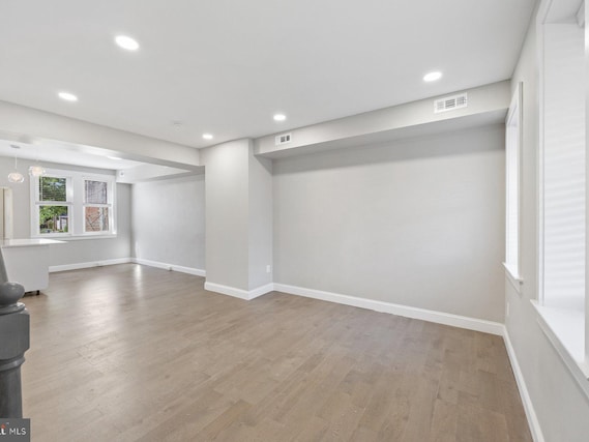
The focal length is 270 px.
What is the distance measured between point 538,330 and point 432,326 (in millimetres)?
1759

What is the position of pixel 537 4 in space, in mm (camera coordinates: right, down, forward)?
(1496, -1334, 1664)

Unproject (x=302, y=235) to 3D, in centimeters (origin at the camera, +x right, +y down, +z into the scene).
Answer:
(13, 25, 452)

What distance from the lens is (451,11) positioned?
5.74ft

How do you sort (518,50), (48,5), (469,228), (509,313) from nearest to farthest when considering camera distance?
(48,5), (518,50), (509,313), (469,228)

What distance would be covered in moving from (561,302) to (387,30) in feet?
6.75

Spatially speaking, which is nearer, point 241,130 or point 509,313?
point 509,313

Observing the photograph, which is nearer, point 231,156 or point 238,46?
point 238,46

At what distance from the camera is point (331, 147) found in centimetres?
406

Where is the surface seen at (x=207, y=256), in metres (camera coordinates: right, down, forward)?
(-1.63, 0.65, 4.91)

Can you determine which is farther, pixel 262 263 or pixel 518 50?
pixel 262 263

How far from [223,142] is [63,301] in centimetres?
365

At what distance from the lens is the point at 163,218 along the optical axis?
7.08 meters

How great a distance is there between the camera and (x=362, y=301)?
12.9 feet

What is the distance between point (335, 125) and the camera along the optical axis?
3.64 m

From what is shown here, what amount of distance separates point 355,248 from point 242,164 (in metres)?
2.29

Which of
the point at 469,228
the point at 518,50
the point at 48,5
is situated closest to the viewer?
the point at 48,5

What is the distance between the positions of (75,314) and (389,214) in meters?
4.61

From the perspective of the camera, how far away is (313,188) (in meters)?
4.39

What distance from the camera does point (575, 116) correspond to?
150 cm

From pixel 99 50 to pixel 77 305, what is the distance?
374 centimetres

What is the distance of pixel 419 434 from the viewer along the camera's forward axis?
169 cm

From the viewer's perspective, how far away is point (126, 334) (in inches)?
119
